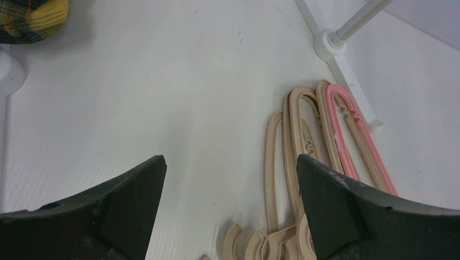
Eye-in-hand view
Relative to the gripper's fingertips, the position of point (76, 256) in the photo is lower.
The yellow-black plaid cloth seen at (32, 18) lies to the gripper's left.
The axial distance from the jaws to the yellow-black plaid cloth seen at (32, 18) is 0.15 meters.
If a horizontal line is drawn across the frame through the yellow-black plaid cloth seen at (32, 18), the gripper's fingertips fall below it.
